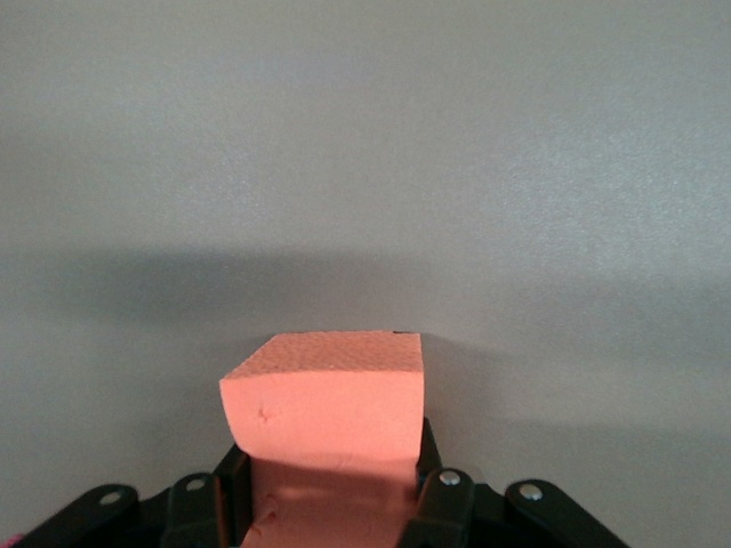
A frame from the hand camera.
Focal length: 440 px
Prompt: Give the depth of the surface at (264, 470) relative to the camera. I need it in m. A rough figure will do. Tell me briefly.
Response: The surface at (264, 470) lies at roughly 0.13 m from the camera.

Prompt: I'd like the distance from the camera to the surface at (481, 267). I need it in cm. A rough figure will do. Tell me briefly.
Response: The camera sees the surface at (481, 267) at a depth of 17 cm.

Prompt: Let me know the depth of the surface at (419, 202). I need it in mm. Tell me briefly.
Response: The surface at (419, 202) lies at roughly 173 mm from the camera.

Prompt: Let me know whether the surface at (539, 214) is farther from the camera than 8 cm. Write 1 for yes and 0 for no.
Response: 1

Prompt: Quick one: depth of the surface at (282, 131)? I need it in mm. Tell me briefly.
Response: The camera sees the surface at (282, 131) at a depth of 178 mm.

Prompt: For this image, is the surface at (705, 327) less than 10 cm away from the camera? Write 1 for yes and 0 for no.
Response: 0

